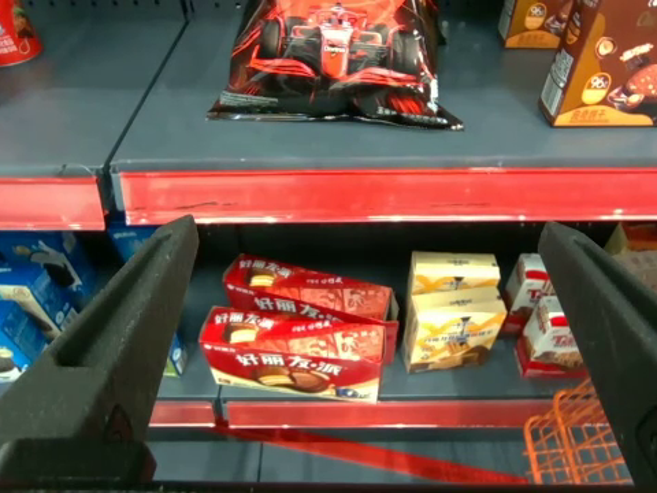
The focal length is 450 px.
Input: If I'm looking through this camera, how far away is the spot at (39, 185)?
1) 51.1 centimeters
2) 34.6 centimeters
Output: 2
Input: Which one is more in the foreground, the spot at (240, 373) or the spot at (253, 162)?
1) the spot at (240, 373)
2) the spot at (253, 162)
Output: 2
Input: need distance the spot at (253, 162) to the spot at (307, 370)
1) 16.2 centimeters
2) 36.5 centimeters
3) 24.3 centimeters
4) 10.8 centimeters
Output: 2
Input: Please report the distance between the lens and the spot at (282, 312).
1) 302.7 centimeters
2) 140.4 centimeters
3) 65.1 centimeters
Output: 3
